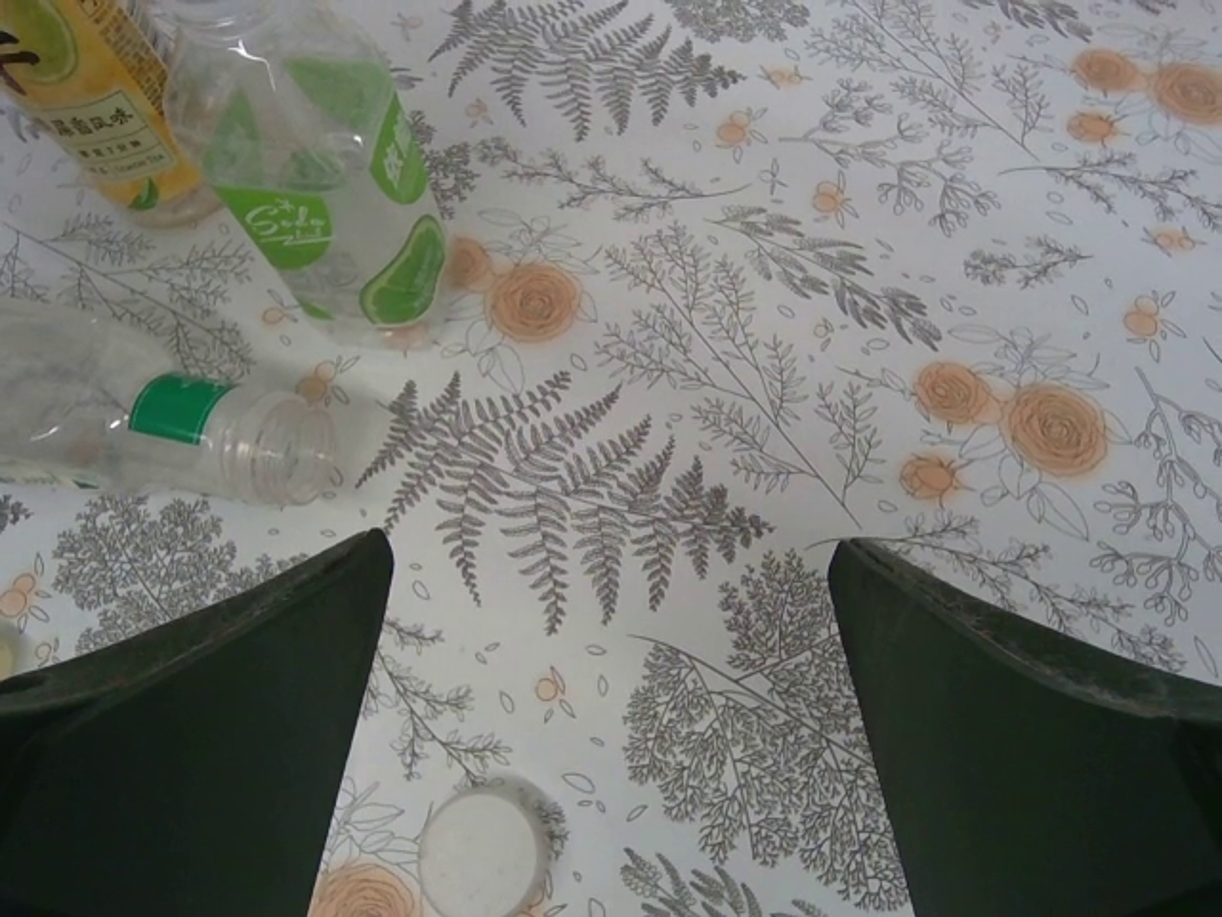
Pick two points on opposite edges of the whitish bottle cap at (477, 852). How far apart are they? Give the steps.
Real size ≈ 3.8 cm
Edges: (421, 852), (545, 852)
Size in the image = 545 - 421 = 124 px
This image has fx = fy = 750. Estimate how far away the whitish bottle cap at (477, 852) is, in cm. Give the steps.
Depth = focal length * real size / size in the image = 750 * 3.8 / 124 = 23.0 cm
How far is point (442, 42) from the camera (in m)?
0.385
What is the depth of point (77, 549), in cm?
28.6
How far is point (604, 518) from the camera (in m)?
0.283
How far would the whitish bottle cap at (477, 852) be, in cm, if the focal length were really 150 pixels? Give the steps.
Depth = focal length * real size / size in the image = 150 * 3.8 / 124 = 4.6 cm
